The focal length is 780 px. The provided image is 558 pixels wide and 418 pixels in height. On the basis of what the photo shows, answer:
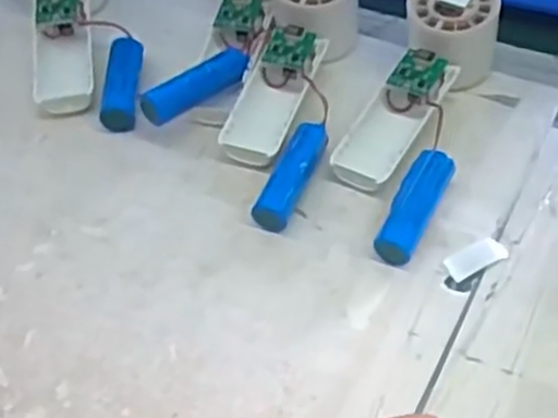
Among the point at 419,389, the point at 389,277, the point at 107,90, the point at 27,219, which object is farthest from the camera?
the point at 107,90

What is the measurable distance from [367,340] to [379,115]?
0.494ft

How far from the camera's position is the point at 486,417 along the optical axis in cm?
36.0

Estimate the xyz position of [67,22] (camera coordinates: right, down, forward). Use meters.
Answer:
(-0.140, -0.124, 0.554)

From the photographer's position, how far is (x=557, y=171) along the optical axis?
1.502 feet

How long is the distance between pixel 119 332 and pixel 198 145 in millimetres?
137

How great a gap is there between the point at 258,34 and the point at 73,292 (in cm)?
21.0

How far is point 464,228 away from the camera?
43.6 cm

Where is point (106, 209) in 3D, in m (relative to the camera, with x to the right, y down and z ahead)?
(-0.100, 0.001, 0.474)

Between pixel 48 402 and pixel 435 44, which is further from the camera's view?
pixel 435 44

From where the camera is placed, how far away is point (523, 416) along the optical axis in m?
0.360

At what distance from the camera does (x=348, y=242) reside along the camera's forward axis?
0.438 meters

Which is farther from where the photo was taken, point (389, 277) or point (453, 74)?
point (453, 74)

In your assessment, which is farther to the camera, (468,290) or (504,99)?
(504,99)

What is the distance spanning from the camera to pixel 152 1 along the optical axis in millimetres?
593

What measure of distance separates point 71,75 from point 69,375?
0.217 metres

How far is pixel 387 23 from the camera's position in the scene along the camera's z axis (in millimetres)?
567

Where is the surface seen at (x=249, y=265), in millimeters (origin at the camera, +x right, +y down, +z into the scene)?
(-16, 31, 435)

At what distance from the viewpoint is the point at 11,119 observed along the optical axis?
1.732 ft

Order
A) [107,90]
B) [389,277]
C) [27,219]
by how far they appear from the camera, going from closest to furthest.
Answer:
[389,277] → [27,219] → [107,90]

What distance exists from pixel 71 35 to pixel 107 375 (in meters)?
0.260

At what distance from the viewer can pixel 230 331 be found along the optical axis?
0.407 meters

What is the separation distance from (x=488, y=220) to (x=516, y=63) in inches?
5.42
